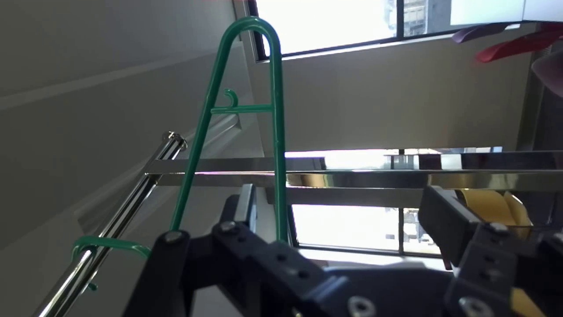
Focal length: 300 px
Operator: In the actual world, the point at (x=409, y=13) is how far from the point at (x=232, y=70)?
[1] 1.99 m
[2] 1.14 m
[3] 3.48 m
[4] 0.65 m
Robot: [1]
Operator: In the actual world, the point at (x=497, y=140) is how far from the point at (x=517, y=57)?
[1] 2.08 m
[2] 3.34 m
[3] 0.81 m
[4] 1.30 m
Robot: [3]
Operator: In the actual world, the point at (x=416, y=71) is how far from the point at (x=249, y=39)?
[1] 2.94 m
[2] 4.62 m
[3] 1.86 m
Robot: [3]
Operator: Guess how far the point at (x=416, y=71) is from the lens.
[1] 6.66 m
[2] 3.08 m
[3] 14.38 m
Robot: [2]
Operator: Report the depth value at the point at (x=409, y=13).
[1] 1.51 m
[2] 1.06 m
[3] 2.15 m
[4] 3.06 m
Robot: [4]
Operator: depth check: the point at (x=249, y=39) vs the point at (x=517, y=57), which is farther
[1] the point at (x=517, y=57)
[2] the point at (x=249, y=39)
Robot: [2]
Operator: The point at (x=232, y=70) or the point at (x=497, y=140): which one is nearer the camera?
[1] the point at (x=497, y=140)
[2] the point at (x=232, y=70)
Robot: [2]
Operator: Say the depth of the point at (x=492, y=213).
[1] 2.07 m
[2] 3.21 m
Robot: [1]
